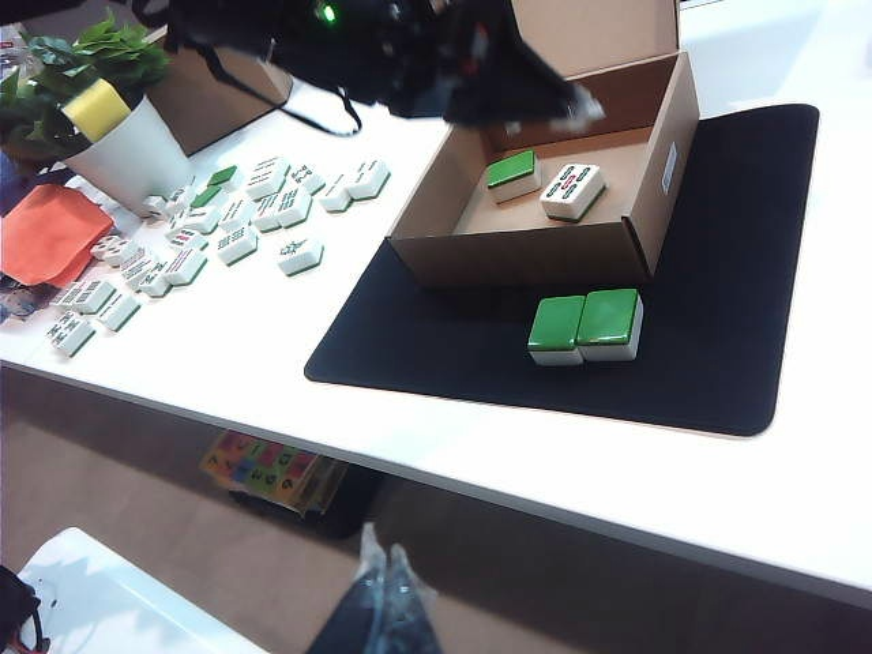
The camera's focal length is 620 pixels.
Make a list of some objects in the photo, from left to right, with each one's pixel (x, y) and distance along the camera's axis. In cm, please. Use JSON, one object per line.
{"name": "orange cloth", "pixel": [49, 236], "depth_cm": 90.8}
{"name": "yellow sponge", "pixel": [98, 109], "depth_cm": 87.1}
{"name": "white mahjong tile", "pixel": [121, 307], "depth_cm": 76.2}
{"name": "green potted plant", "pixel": [139, 158], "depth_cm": 91.5}
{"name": "white plant pot", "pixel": [141, 158], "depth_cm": 91.7}
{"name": "white mahjong tile", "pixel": [187, 265], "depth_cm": 75.1}
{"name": "cardboard box", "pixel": [199, 109], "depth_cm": 103.3}
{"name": "green mahjong tile", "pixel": [207, 194], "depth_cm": 86.8}
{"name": "green mahjong tile", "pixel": [222, 176], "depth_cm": 88.8}
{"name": "white mahjong tile", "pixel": [233, 247], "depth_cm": 72.3}
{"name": "colorful block set", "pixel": [300, 481], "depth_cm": 131.5}
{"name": "white mahjong tile", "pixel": [305, 254], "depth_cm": 63.5}
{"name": "white mahjong tile", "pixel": [367, 181], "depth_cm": 67.2}
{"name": "cardboard box", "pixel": [450, 232], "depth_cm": 55.9}
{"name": "green mahjong tile", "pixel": [512, 168], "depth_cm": 54.6}
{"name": "green mahjong tile", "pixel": [555, 327], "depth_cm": 40.2}
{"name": "colorful block set", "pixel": [596, 326], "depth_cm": 38.7}
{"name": "green mahjong tile", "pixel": [608, 318], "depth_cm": 38.6}
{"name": "black desk mat", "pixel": [717, 304], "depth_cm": 38.4}

